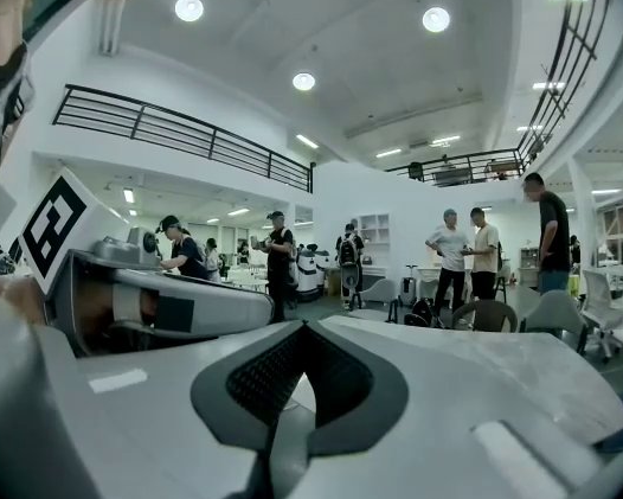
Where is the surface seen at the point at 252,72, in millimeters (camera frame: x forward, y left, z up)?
(3067, 1437, 4297)

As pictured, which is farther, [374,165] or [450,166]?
[374,165]

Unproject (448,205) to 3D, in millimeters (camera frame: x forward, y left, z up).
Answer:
(3015, -2744, 827)

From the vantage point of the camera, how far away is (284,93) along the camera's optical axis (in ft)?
12.827

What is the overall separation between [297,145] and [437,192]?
16.300 feet

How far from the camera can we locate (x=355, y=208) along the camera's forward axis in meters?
4.033

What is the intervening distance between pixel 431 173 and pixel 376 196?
2.300 meters

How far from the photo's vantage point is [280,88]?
3.750m

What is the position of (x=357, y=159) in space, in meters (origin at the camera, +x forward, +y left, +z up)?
(7.151, -2.026, 3.928)

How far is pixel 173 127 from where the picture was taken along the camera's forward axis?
7.632ft

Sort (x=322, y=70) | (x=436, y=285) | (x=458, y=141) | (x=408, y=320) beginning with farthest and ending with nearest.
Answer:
(x=458, y=141)
(x=322, y=70)
(x=436, y=285)
(x=408, y=320)

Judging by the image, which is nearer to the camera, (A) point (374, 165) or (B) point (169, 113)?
(B) point (169, 113)

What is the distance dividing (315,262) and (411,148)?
643.7cm

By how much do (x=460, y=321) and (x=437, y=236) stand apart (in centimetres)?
130.1

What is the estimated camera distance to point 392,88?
12.422ft

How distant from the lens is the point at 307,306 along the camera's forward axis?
10.833ft

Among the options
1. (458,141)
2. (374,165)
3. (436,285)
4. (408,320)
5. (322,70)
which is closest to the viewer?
(408,320)

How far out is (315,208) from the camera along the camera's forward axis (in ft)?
15.958

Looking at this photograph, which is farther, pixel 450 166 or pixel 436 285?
pixel 450 166

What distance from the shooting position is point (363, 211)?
3.911 meters

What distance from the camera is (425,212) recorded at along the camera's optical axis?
3.184 metres

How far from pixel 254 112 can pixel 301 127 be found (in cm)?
152.3

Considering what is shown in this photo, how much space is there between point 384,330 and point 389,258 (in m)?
2.999
